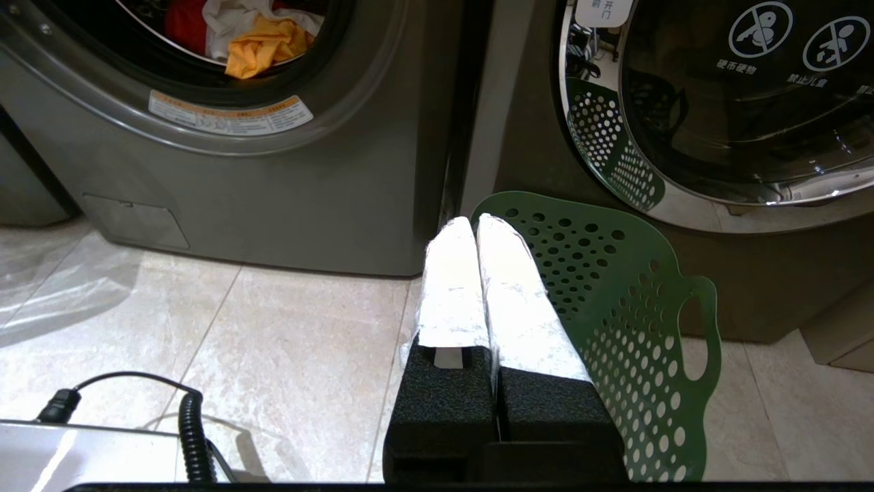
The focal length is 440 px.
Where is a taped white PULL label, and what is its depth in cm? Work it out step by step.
Location: (274, 118)
Edge pixels: (150, 111), (312, 117)
Span in pixels = sqrt((312 - 150)^2 + (117 - 111)^2) = 162 px
True span ≈ 24.0 cm
Depth = focal length * true span / span in pixels = 440 * 24.0 / 162 = 65.2 cm
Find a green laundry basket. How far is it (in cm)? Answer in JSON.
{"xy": [620, 291], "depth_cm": 67.5}
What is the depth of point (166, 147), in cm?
65.1
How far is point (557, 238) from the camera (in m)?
0.665
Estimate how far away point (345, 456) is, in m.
0.660
